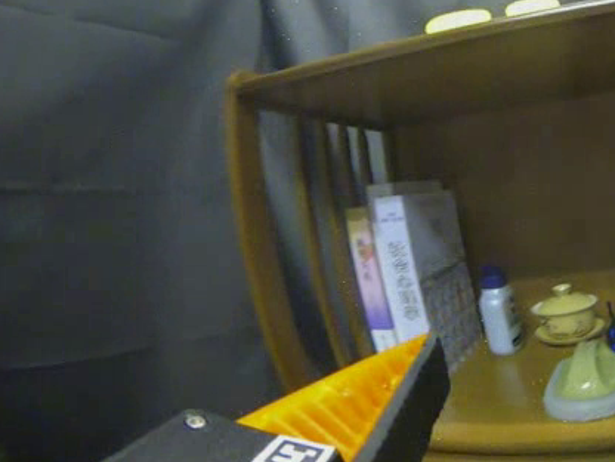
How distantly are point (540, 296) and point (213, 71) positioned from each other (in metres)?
0.952

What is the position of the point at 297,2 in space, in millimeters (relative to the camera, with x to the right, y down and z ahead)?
(-80, -706, 1244)

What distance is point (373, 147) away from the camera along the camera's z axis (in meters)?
0.704

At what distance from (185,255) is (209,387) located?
31.4cm

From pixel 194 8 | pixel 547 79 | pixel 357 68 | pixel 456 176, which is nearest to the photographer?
pixel 357 68

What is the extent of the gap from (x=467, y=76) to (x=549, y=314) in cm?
32.7

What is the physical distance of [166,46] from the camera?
42.34 inches

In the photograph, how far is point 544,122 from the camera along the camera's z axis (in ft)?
1.932

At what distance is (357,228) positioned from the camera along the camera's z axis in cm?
57.6

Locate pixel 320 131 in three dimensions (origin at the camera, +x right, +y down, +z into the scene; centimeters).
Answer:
(1.3, -13.3, 57.3)

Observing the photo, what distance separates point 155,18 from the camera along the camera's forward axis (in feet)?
3.476

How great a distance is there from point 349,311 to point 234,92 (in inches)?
11.99

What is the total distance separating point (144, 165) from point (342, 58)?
2.445ft

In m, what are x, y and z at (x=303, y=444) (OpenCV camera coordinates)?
(-0.007, 0.051, 0.094)

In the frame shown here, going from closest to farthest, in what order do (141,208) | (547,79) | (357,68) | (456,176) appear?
(357,68) < (547,79) < (456,176) < (141,208)

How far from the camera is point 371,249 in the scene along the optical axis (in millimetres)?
566

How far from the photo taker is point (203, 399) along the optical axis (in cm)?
98.2

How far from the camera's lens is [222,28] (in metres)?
1.198

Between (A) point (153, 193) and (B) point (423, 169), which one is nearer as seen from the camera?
(B) point (423, 169)

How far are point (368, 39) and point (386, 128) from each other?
0.632 metres

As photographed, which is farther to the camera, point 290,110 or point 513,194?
point 513,194

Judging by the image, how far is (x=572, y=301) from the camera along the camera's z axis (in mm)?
510

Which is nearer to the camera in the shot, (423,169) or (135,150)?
(423,169)
